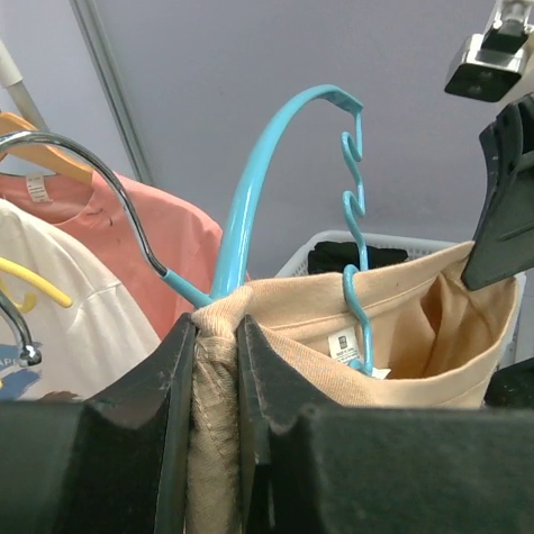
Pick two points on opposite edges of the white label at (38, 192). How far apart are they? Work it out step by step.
Physical size ≈ 3.3 cm
Edge pixels: (33, 175), (41, 202)
Size in pixels = √((41 − 33)² + (202 − 175)²) = 28 px
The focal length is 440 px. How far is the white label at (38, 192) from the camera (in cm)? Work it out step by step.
Distance = focal length × physical size / size in pixels = 440 × 3.3 / 28 = 51.9 cm
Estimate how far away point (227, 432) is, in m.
0.112
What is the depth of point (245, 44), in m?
0.717
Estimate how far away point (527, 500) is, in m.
0.030
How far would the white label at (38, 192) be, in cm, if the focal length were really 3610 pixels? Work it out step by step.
Distance = focal length × physical size / size in pixels = 3610 × 3.3 / 28 = 425.5 cm
